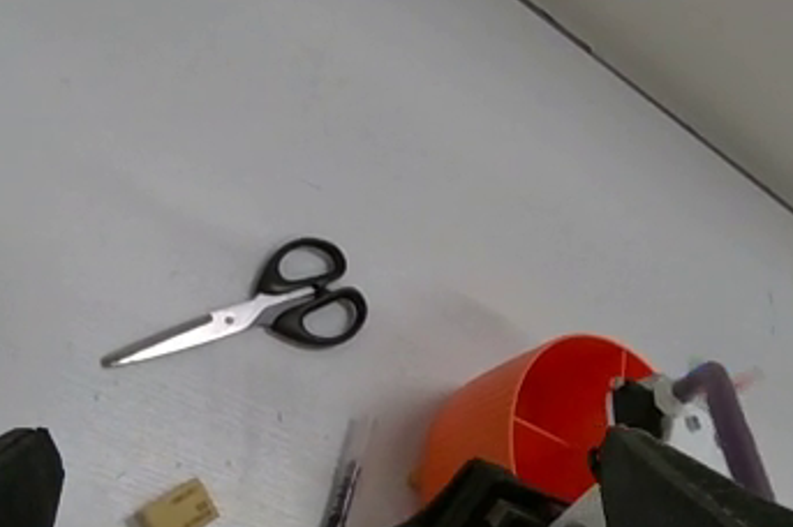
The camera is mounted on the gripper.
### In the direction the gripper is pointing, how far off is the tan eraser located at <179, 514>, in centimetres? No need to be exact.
12 centimetres

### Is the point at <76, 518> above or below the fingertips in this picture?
below

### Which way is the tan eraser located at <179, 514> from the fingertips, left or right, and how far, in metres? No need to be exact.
left 0.08 metres

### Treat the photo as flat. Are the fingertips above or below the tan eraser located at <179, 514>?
above

